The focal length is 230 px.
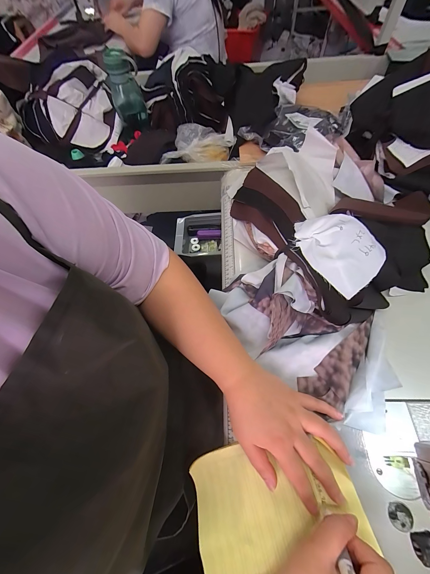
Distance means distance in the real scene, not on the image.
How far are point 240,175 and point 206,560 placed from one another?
64.2cm

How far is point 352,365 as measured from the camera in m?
0.317

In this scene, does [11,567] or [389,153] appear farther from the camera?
[389,153]

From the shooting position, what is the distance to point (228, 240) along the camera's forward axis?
1.547 feet

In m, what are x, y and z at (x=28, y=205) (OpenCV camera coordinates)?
(-0.146, -0.064, 0.183)

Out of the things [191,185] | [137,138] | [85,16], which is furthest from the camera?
[85,16]

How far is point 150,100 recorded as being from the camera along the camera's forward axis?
0.739m

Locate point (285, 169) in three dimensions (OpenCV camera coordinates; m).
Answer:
(0.132, -0.221, 0.439)

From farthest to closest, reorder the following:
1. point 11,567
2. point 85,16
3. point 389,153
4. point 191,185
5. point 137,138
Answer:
1. point 85,16
2. point 137,138
3. point 191,185
4. point 389,153
5. point 11,567

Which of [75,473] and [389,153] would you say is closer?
[75,473]

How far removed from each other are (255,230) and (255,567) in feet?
1.387

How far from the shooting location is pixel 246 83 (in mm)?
643

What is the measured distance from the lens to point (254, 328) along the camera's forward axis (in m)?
0.347

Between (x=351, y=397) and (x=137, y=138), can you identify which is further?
(x=137, y=138)

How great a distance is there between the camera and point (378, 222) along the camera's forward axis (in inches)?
14.11

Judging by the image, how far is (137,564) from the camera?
0.210m

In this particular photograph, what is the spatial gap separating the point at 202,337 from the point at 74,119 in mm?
860

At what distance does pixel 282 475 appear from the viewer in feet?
0.908

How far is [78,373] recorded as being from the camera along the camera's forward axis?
0.189 m

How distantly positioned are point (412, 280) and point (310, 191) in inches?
8.67

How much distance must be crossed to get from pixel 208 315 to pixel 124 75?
2.396 feet

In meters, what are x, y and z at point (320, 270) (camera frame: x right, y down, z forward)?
(0.142, -0.023, 0.312)

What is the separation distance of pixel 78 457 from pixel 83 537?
0.157 feet
